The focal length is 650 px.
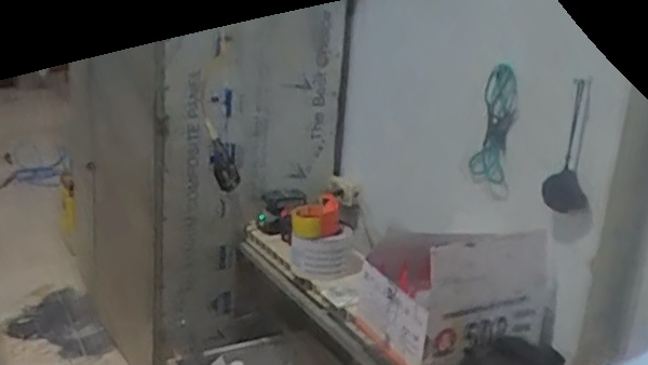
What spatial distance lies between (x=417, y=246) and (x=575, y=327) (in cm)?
31.4

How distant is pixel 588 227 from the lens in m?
1.117

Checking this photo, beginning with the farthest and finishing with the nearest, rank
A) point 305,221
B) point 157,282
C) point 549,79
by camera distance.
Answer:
point 157,282, point 305,221, point 549,79

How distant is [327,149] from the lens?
1.795 m

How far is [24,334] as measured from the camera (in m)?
2.274

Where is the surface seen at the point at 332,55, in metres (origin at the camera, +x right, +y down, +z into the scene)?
(0.021, -0.334, 1.718)

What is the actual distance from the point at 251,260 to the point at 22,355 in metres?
0.843

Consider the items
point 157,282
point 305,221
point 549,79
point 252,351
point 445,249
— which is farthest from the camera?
point 252,351

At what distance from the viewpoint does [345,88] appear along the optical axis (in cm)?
177.8

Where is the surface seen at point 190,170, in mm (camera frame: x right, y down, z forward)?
(-331, -31, 1621)

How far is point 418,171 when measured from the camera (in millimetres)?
1902

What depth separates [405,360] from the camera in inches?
44.91

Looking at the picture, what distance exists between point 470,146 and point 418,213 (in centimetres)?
26.4

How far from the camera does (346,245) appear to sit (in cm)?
151.7

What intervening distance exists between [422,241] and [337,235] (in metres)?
0.300

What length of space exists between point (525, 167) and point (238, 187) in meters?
0.765

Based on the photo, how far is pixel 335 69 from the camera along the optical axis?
1.738 meters

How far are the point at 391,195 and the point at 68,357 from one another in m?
1.206

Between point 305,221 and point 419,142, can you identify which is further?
point 419,142

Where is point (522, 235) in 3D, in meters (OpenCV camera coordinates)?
(0.337, 0.091, 1.111)

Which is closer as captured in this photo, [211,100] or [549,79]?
[549,79]

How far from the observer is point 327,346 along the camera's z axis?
2.015 meters

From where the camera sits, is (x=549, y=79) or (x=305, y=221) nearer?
(x=549, y=79)
